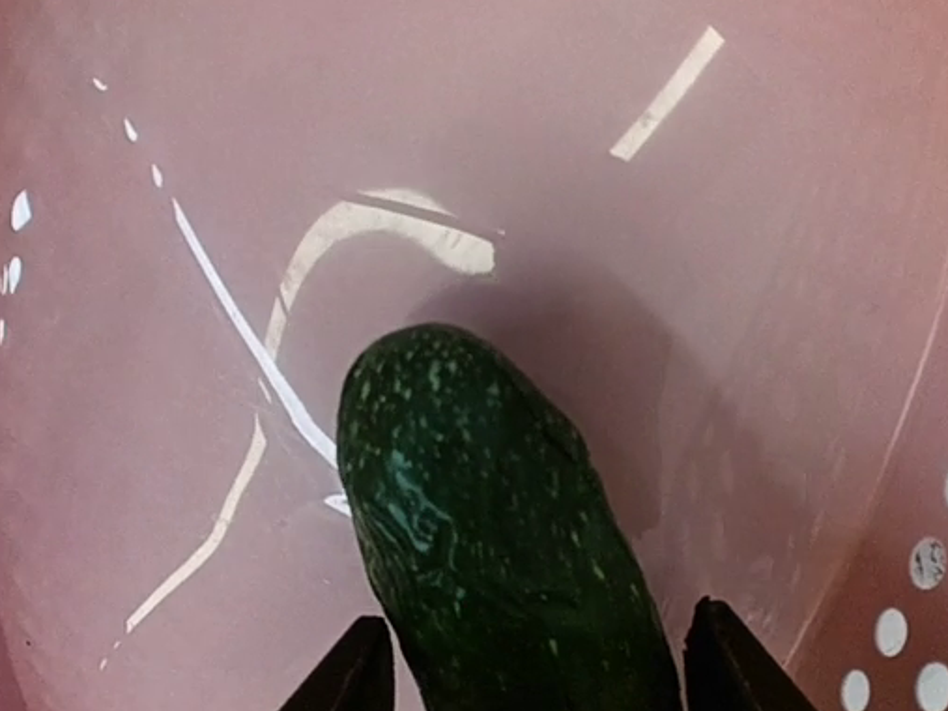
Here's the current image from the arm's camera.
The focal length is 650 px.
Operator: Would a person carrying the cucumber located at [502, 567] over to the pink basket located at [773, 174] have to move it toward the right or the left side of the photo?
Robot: Right
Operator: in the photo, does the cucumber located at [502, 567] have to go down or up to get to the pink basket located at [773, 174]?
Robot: Up
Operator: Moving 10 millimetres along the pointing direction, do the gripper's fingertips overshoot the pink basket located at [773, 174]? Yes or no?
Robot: No
